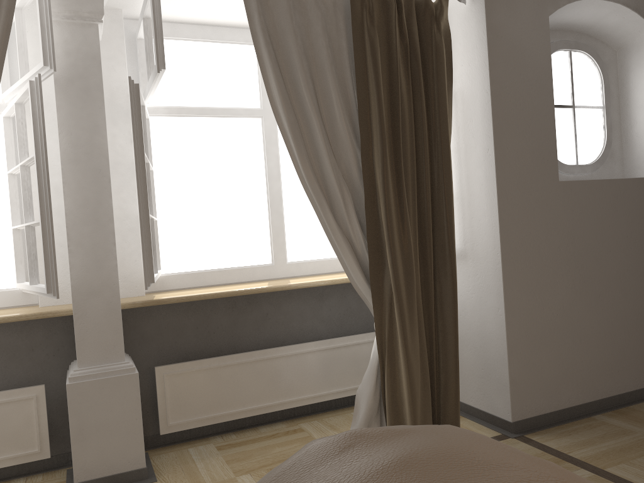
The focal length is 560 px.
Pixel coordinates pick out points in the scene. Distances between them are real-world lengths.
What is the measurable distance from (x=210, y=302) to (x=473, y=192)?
5.03 feet

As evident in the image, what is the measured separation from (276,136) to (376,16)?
3.32ft

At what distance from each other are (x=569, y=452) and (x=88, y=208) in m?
2.42

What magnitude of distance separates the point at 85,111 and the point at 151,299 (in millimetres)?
922

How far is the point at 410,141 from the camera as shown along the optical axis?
2706mm

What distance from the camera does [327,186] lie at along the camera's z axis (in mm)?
2598

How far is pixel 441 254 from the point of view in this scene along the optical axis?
8.95 feet

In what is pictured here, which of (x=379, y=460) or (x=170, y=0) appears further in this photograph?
(x=170, y=0)

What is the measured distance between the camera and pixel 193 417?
293cm

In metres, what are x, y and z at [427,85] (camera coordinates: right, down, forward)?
(0.52, -0.76, 2.73)

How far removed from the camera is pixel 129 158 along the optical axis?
291 centimetres

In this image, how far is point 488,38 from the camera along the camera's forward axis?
8.95ft

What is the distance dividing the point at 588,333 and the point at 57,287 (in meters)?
2.62

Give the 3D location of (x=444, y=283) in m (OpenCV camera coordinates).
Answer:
(0.60, 0.21, 2.72)

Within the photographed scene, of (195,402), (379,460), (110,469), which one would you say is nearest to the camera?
(379,460)

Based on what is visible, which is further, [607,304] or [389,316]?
[607,304]

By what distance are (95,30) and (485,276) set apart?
221cm

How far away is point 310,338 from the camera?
3312 mm

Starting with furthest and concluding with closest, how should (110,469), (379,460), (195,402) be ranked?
(195,402) > (110,469) > (379,460)

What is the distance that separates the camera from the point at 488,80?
2.74 m

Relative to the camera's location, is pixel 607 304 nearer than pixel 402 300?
No

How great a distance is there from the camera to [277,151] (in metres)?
3.35

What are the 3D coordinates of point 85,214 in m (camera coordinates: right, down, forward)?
(-1.06, -0.12, 2.49)
